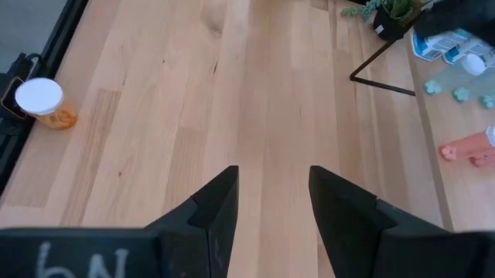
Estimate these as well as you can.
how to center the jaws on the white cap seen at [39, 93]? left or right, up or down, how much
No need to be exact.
You point straight at the white cap seen at [39, 93] after moving 257 mm to the left and 0 mm up.
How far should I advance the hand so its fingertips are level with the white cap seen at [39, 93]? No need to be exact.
Depth-wise, along the approach, the white cap seen at [39, 93] lies in front of the fingers by 199 mm.
